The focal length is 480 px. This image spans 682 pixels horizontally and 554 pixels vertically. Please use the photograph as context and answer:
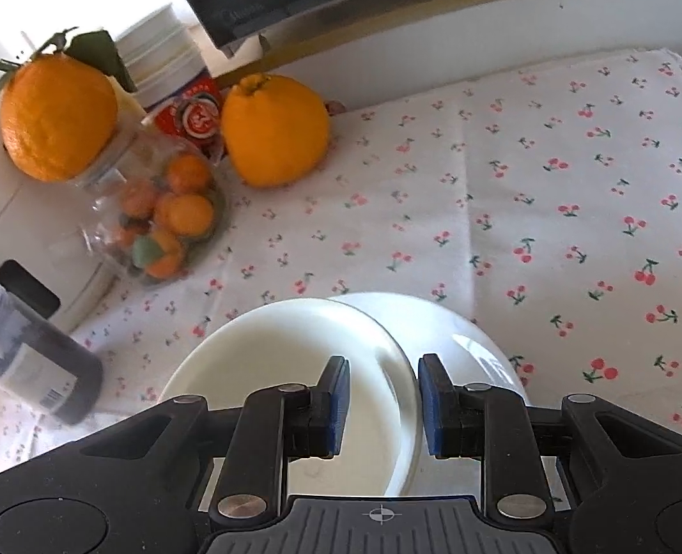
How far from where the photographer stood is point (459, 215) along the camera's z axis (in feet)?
1.001

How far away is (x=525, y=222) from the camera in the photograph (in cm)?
28.0

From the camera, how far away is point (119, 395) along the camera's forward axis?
0.345 m

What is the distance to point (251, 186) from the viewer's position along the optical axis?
426 mm

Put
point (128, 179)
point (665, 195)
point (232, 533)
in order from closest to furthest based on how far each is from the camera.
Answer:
point (232, 533) → point (665, 195) → point (128, 179)

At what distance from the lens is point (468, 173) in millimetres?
324

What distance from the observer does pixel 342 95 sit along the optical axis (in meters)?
0.451

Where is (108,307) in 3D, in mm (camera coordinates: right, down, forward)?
(-225, 31, 424)

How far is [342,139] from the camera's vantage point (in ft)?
1.369

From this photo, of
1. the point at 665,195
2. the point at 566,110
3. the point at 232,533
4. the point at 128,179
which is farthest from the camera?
the point at 128,179

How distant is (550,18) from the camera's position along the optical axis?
346 mm

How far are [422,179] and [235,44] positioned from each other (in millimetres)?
207

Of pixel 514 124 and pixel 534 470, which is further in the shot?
pixel 514 124

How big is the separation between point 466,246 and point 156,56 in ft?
1.030

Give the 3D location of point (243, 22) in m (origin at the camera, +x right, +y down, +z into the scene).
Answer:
(-0.086, -0.212, 0.354)

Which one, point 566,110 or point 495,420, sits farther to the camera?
point 566,110

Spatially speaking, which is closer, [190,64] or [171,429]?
[171,429]

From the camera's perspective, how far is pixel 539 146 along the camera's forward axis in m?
0.314

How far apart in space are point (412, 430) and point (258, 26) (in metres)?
0.354

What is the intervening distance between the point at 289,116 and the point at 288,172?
0.047 m

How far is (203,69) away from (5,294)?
27.1 centimetres

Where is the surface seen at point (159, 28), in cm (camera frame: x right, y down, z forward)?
(-16.9, -22.0, 36.7)

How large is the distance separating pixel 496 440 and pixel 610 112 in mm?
324
